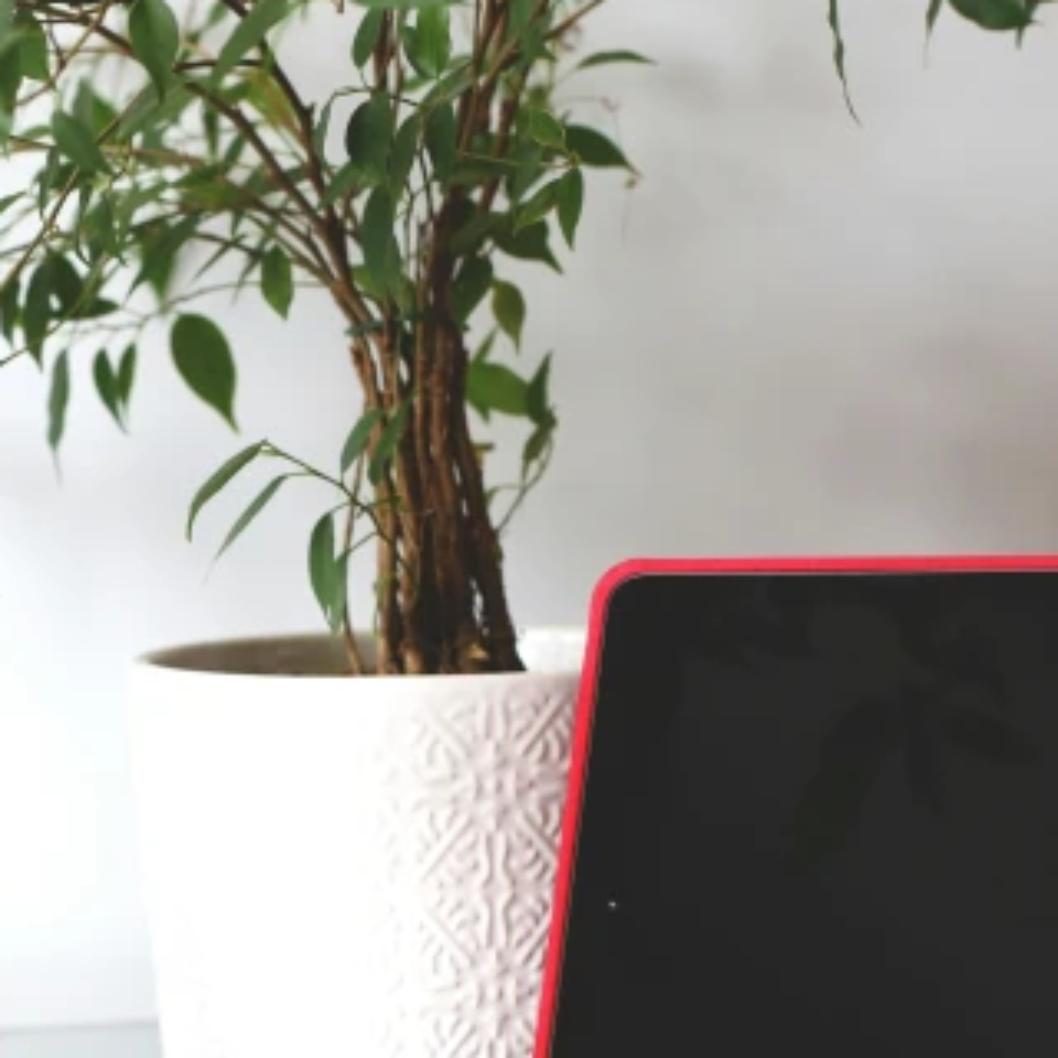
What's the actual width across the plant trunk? 1.2 inches
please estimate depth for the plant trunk 41.0 inches
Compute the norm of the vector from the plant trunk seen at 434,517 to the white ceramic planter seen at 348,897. 4.0 inches
